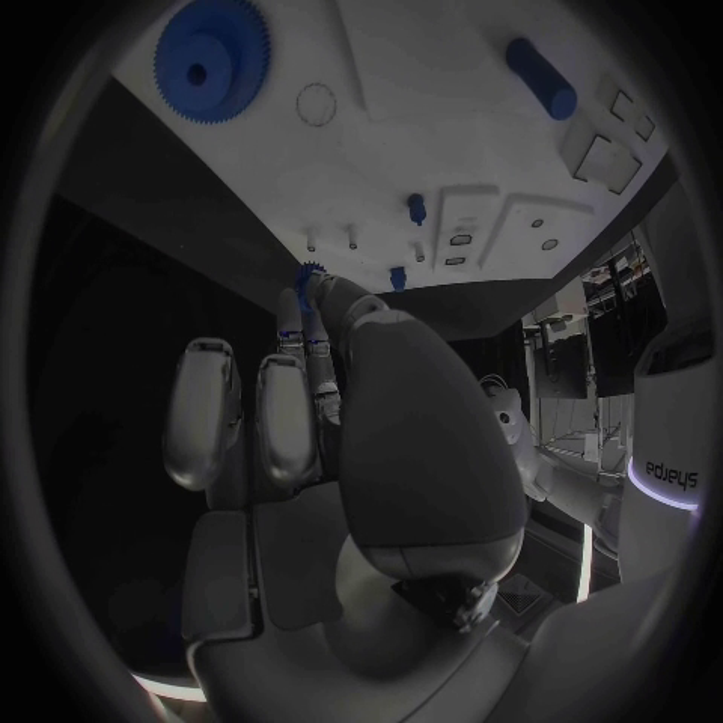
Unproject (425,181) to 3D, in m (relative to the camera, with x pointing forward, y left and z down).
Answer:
(0.132, -0.055, -0.115)

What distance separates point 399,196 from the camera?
0.485ft

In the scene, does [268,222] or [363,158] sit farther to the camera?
[268,222]

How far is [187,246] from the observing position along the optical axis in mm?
167

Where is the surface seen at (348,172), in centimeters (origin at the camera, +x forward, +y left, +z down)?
(12.6, 0.6, -11.3)

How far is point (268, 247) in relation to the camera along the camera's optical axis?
0.660 feet

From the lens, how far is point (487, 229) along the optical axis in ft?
0.557

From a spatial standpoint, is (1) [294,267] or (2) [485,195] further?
(1) [294,267]

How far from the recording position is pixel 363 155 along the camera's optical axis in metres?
0.114

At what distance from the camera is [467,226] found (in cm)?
16.4

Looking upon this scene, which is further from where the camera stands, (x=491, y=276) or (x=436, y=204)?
(x=491, y=276)

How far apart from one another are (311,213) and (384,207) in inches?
2.60

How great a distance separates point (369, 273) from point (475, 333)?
1.600 feet

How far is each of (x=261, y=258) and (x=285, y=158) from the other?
0.416 ft

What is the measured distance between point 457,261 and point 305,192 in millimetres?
184

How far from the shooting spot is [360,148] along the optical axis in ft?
0.354

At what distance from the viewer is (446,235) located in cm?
18.0
